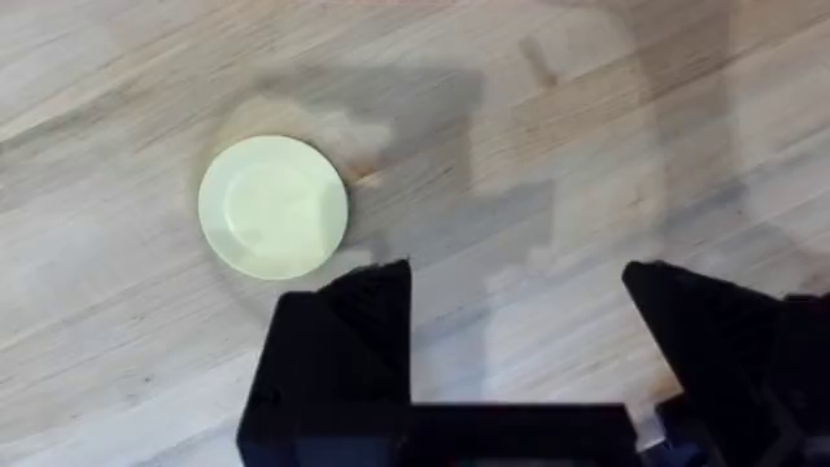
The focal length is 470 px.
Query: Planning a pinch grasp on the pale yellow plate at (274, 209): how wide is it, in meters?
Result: 0.117 m
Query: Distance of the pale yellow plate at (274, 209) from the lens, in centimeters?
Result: 37.7 cm
